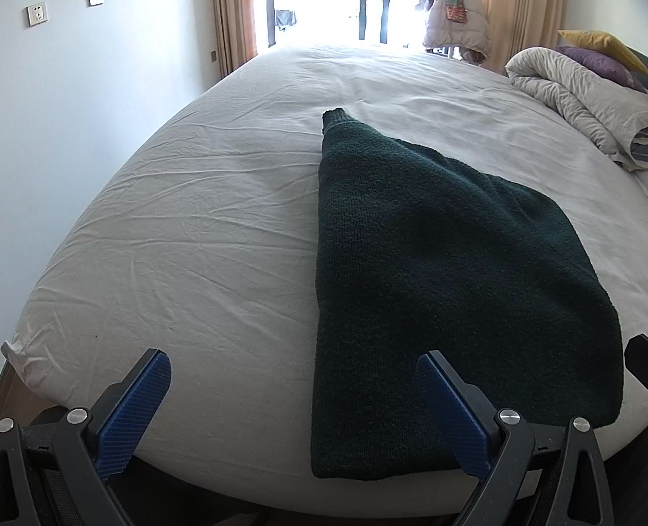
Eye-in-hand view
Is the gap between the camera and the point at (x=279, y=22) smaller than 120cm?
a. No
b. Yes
a.
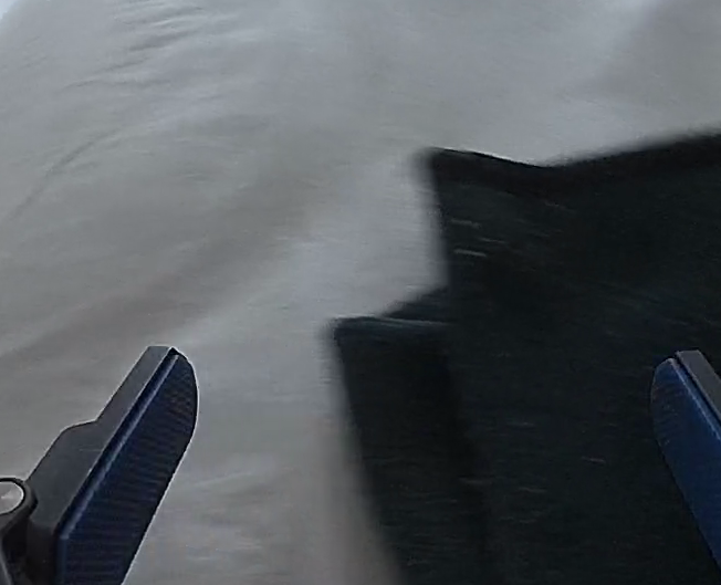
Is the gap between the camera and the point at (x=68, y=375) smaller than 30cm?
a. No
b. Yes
b.
